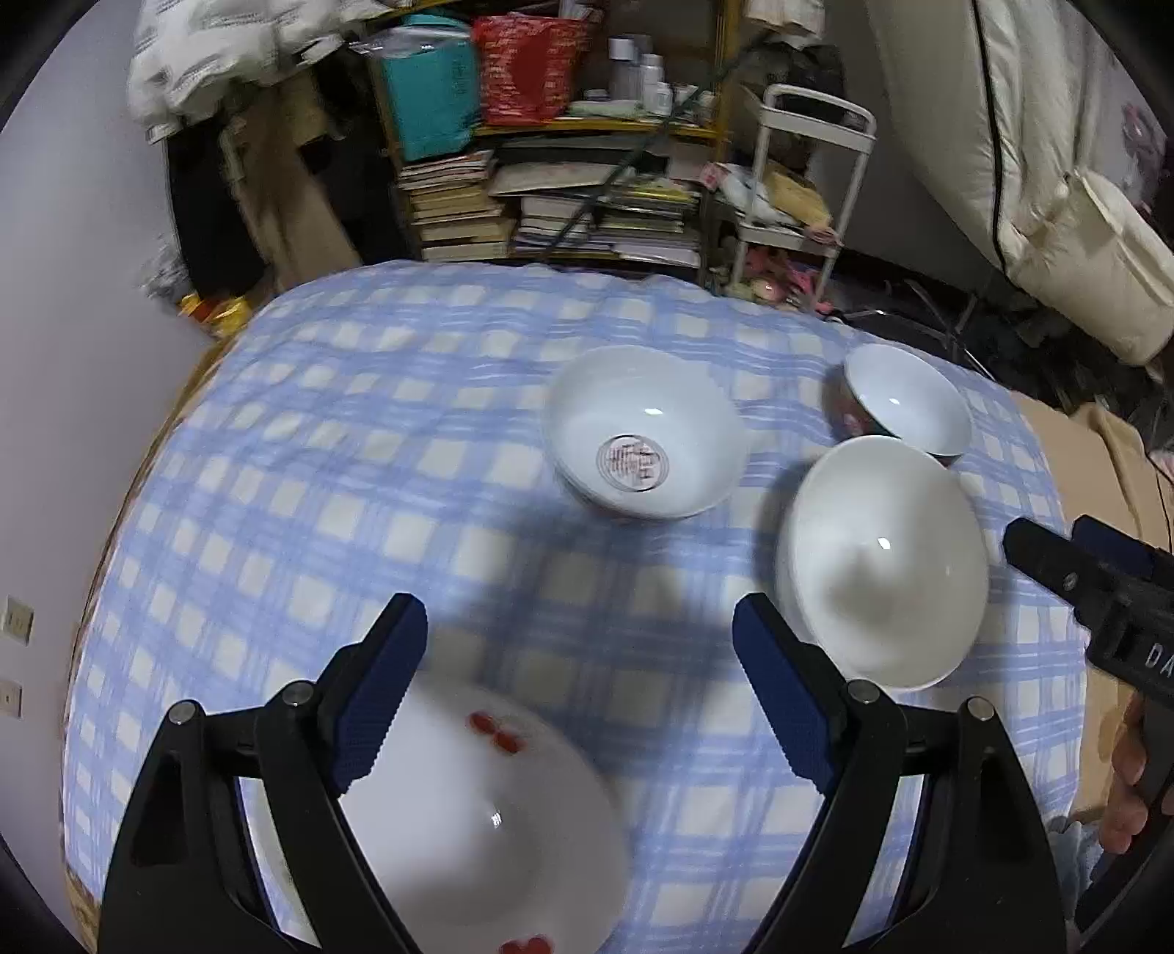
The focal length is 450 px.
**Suppose the white rack @ (784, 120) gets flicked horizontally so it leaves the picture as soon as possible. Does it go left or right?**
right

**After mirroring the image left-to-right, is the white rack @ (784, 120) on the left or right side?**
left

